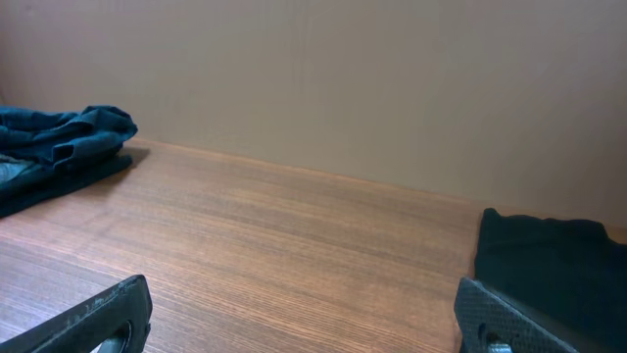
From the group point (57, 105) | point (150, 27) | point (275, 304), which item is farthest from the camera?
point (57, 105)

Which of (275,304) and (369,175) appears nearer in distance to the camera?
(275,304)

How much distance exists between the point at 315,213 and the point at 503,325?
436 mm

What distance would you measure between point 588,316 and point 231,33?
65.5 cm

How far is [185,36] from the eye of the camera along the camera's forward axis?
0.615m

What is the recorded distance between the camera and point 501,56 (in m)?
0.481

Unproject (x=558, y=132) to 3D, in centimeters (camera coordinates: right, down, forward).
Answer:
(39.8, -6.9, 50.3)

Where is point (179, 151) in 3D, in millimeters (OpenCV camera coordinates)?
(-288, -53, 699)

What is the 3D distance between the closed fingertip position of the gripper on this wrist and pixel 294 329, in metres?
0.241

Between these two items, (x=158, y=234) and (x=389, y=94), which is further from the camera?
(x=389, y=94)

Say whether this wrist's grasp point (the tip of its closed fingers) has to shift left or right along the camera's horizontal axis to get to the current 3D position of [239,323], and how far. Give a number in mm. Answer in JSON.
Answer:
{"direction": "left", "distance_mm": 69}

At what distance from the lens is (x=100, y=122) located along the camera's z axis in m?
0.580

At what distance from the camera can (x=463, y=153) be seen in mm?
561

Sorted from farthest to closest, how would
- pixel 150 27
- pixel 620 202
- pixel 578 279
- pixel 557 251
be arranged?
pixel 150 27 > pixel 620 202 > pixel 557 251 > pixel 578 279

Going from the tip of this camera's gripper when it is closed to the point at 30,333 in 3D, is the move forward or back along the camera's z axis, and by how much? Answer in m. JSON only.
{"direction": "back", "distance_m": 0.035}

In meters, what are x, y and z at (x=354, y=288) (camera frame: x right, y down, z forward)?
(0.050, 0.129, 0.363)

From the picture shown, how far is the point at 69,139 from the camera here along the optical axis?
0.518m

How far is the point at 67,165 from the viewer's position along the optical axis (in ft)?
1.608

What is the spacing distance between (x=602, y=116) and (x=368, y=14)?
0.389 meters

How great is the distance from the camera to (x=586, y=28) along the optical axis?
438mm

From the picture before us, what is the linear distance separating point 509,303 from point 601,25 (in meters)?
0.554

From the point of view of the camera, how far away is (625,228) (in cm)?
53.2

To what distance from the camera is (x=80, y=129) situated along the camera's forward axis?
0.538m

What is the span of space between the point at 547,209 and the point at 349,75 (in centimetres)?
42.5

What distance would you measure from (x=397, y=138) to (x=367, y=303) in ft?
1.084

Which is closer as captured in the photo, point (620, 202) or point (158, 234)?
point (158, 234)

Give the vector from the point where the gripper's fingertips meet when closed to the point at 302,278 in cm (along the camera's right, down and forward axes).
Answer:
(-0.9, 8.6, 27.7)
